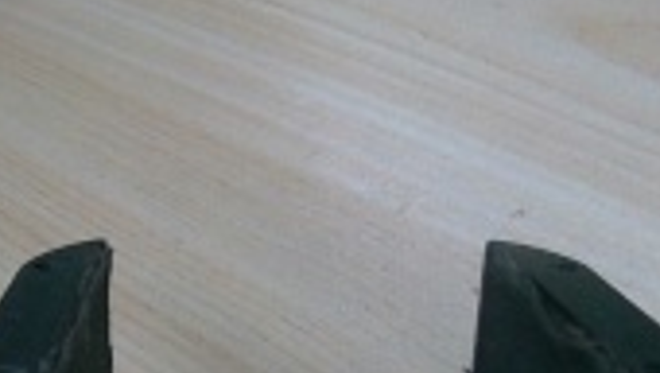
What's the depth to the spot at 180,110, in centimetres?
roughly 18.2 centimeters
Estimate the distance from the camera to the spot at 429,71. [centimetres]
roughly 17.7 centimeters
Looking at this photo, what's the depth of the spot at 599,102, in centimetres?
roughly 16.5 centimeters
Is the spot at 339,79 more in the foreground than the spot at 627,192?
no
